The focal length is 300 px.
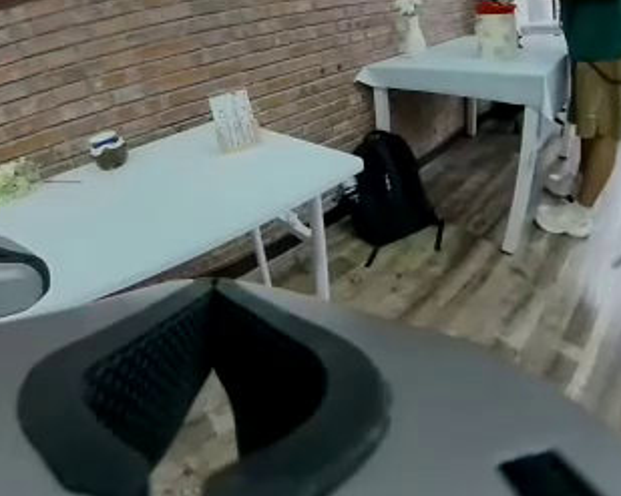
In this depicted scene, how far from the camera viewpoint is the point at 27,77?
0.542m

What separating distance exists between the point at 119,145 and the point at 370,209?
1.155m

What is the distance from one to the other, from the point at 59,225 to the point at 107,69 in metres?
0.592

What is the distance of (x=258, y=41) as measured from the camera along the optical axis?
0.948 metres

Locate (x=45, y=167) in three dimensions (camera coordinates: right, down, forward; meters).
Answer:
(-0.834, -0.197, 0.713)

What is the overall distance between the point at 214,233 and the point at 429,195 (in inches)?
62.96

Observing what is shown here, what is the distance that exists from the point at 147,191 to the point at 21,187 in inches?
15.79

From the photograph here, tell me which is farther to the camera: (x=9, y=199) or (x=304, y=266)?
(x=304, y=266)

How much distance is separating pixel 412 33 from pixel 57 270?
166.6 cm

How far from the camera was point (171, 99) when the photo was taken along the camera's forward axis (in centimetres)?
86.3

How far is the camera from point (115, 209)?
0.492 meters

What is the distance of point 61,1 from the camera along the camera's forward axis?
48.3 cm

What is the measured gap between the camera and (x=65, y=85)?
0.628m

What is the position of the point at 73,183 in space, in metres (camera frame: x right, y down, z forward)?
(-0.580, -0.122, 0.599)

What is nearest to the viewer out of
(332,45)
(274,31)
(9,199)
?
(9,199)

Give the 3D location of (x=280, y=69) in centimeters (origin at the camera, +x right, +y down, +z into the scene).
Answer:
(-9.2, -69.6, 106.4)

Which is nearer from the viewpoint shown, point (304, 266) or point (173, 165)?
point (173, 165)

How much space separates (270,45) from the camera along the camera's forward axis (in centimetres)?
98.7

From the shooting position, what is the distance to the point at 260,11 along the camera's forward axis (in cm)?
89.4

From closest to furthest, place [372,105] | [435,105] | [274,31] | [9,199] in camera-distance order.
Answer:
[9,199] < [274,31] < [372,105] < [435,105]

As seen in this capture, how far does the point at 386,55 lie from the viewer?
1400 mm

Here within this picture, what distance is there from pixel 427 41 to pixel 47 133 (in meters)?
2.022

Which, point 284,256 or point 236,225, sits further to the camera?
point 284,256
